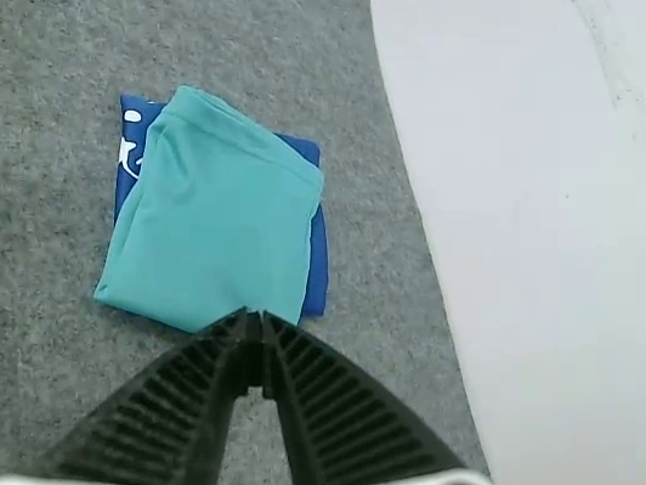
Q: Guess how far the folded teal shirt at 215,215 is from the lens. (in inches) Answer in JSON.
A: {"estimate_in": 15.0}
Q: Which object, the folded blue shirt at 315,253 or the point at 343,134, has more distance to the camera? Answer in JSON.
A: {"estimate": "point at 343,134"}
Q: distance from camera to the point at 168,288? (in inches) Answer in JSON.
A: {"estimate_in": 13.7}
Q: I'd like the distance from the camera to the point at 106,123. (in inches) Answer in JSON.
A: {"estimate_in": 15.3}
